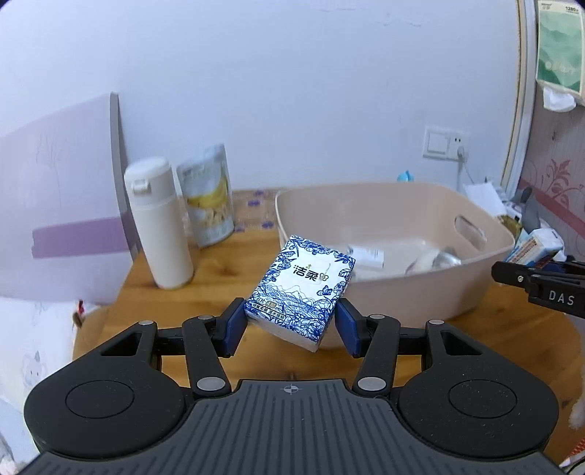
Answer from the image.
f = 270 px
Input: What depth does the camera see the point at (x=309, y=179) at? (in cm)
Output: The depth is 68.1 cm.
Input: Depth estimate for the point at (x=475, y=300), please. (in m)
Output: 0.298 m from the camera.
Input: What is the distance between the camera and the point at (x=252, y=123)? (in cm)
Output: Estimated at 58.5 cm.
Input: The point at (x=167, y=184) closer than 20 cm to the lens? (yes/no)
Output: No
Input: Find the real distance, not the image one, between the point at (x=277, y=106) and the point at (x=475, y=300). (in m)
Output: roughly 0.548 m
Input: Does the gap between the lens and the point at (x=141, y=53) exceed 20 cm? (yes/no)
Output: Yes
